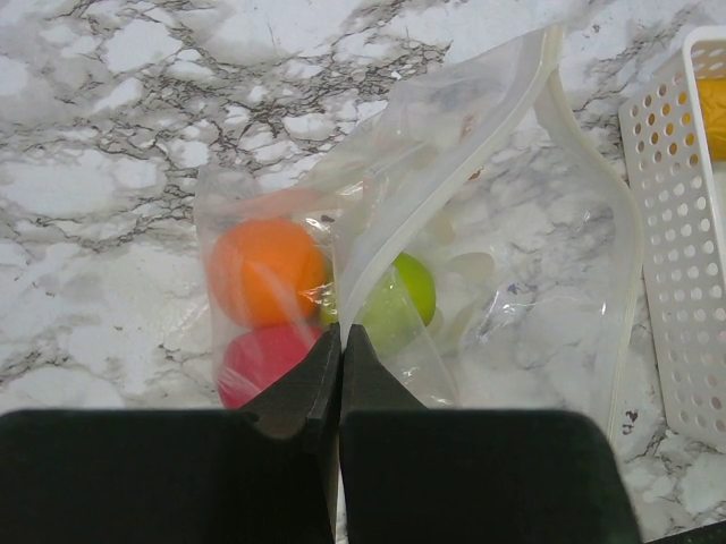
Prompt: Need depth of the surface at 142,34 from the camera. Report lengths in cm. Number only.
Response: 34.5

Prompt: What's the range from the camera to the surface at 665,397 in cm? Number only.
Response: 34.3

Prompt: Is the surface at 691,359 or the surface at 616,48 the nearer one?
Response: surface at 691,359

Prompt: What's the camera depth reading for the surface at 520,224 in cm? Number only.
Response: 35.6

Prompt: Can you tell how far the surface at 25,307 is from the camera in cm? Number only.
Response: 31.3

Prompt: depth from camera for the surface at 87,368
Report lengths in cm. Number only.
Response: 31.2

